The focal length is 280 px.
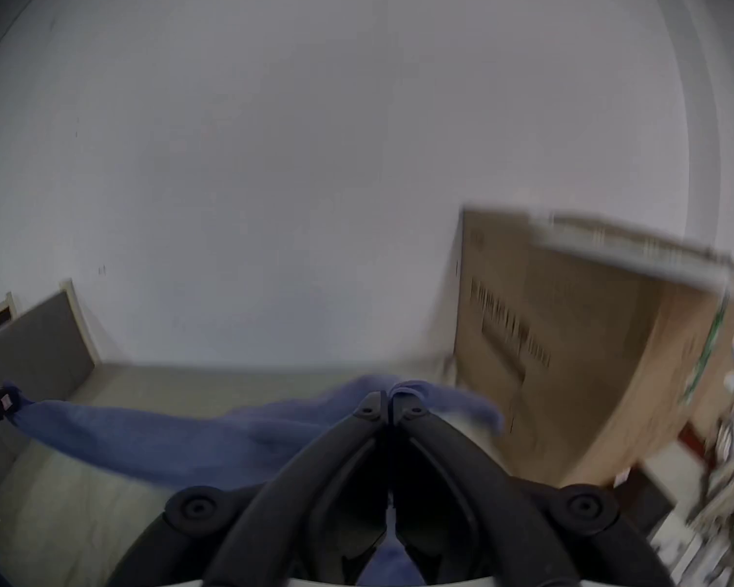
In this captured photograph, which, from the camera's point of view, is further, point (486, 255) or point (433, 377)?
point (433, 377)

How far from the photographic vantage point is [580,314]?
0.307 metres

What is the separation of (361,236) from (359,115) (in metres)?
0.329

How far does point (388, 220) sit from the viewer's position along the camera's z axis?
72.8 centimetres

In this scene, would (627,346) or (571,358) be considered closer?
(627,346)

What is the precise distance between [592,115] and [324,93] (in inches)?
34.63

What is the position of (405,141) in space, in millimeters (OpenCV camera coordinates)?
(95, -398, 646)

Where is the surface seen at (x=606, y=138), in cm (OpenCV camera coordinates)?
(83.6, -54.3, 61.7)

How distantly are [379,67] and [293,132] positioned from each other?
0.288 meters

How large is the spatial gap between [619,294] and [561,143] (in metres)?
0.699

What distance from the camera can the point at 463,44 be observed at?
52.9 centimetres

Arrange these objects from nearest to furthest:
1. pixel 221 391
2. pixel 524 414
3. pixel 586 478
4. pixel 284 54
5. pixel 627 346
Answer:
pixel 627 346
pixel 586 478
pixel 524 414
pixel 284 54
pixel 221 391

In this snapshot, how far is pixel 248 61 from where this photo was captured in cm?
53.2

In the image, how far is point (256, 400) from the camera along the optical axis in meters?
0.718

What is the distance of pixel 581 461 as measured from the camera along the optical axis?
0.277 m

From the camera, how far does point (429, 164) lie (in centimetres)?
67.3

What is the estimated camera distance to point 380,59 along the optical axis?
0.554 metres

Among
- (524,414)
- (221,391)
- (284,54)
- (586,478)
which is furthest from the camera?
(221,391)

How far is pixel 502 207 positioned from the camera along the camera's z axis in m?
0.724

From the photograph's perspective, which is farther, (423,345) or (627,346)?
(423,345)

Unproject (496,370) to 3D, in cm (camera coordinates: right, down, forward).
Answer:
(29.6, 18.3, 57.8)

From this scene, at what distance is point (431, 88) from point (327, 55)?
0.293 m

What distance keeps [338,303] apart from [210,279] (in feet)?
1.312
